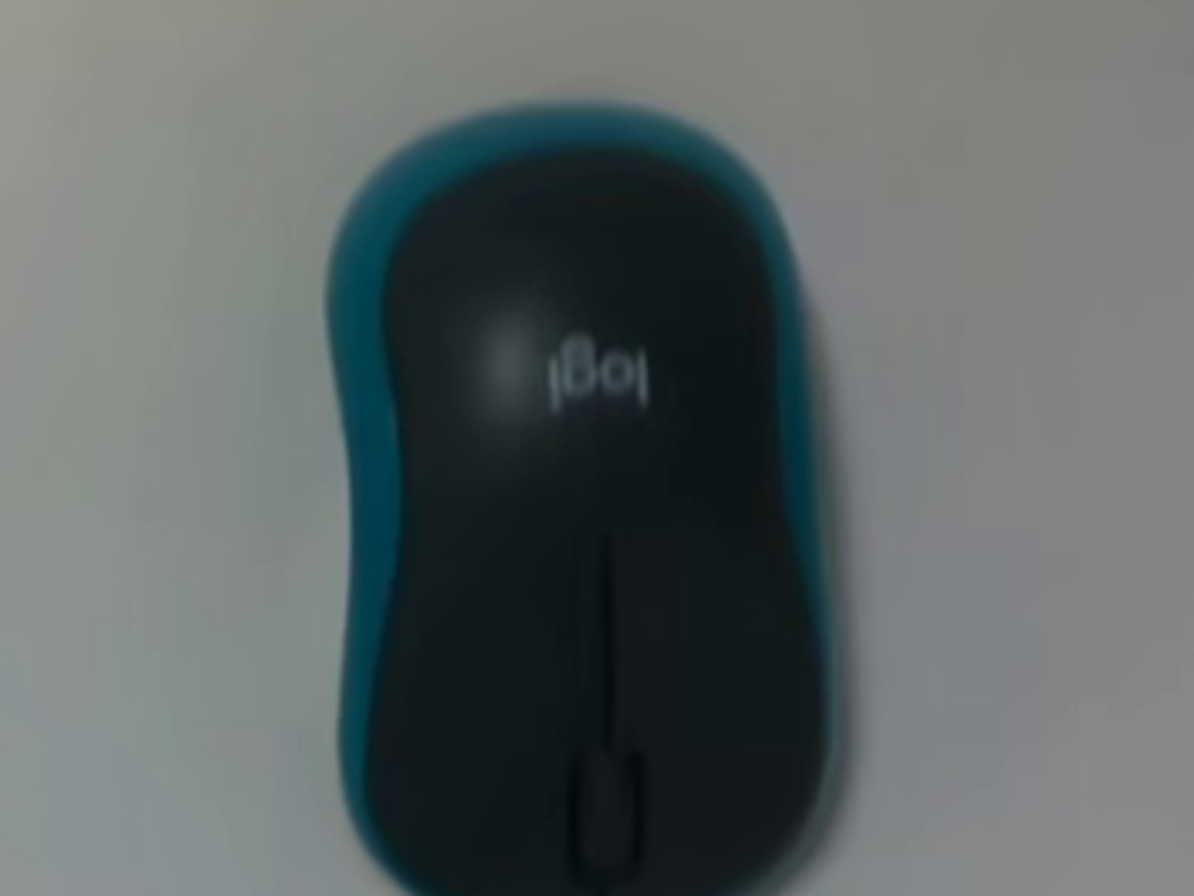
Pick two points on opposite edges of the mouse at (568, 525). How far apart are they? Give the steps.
Physical size: about 5.5 cm
Endpoints: (351, 530), (831, 519)
Size in pixels = sqrt((831 - 351)^2 + (530 - 519)^2) = 480 px
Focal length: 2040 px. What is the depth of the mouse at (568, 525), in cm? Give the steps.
Distance from the camera = focal length * physical size / size in pixels = 2040 * 5.5 / 480 = 23.4 cm
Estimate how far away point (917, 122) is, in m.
0.26
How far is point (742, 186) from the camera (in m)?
0.23
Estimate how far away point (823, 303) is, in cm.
26.1
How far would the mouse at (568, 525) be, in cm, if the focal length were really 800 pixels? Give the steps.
Distance from the camera = focal length * physical size / size in pixels = 800 * 5.5 / 480 = 9.2 cm
